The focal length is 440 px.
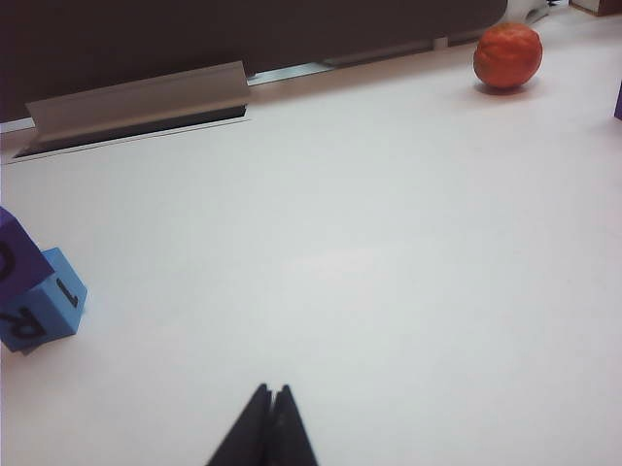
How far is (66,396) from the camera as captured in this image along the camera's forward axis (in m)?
0.297

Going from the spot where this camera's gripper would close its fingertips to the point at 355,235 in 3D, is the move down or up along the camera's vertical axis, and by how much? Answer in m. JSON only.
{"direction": "up", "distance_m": 0.034}

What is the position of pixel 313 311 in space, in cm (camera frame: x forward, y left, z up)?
(31.9, 0.2, -5.8)

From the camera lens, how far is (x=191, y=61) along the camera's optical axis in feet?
2.378

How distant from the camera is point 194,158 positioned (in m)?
0.567

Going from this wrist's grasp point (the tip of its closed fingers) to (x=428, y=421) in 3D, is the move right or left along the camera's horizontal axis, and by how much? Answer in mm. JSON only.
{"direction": "right", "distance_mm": 69}

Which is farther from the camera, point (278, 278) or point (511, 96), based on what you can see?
point (511, 96)

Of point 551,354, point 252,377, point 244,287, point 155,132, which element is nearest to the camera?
point 551,354

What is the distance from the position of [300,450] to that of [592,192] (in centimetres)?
37.9

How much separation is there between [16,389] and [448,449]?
0.953 ft

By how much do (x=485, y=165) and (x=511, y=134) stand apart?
2.70 inches

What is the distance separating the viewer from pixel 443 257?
0.338m

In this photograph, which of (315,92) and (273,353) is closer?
(273,353)

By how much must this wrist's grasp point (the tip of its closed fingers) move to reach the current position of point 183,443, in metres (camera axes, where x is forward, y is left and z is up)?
(0.159, 0.067, -0.084)

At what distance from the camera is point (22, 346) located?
1.112 feet

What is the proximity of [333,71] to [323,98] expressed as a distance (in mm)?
119

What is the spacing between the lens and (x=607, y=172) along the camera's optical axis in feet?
1.272

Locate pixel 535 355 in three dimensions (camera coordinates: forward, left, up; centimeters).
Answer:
(25.9, -12.7, -7.3)

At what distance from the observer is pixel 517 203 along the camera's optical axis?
0.375m

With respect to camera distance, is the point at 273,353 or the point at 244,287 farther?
the point at 244,287

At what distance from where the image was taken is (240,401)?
10.63 inches

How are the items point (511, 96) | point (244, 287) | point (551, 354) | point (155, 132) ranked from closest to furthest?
point (551, 354)
point (244, 287)
point (511, 96)
point (155, 132)

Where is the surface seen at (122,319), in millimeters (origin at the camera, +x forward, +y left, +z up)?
(348, 152, -69)

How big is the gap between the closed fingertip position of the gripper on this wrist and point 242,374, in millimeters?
201

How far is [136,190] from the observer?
1.723 feet

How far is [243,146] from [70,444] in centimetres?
39.2

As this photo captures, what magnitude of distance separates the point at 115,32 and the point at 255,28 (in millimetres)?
218
